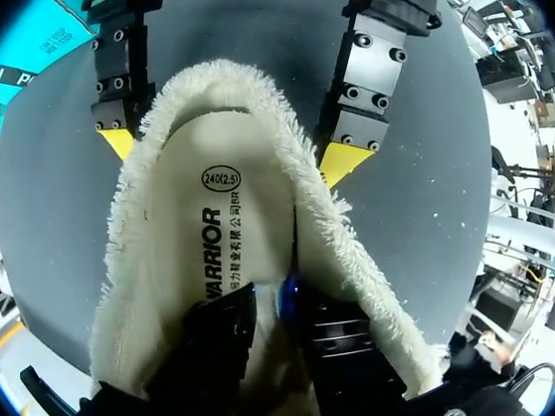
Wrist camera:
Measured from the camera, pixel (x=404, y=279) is 135 mm away.
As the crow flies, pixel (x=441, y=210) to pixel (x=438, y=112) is 82 mm.
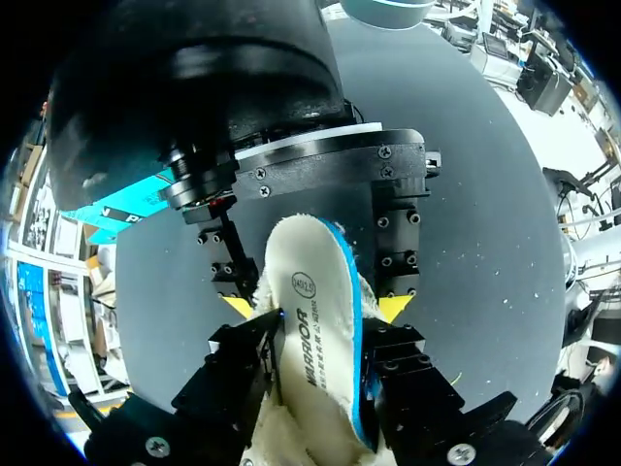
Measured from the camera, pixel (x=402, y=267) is 92 mm away.
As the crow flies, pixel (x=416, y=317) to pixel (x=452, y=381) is 72 mm.
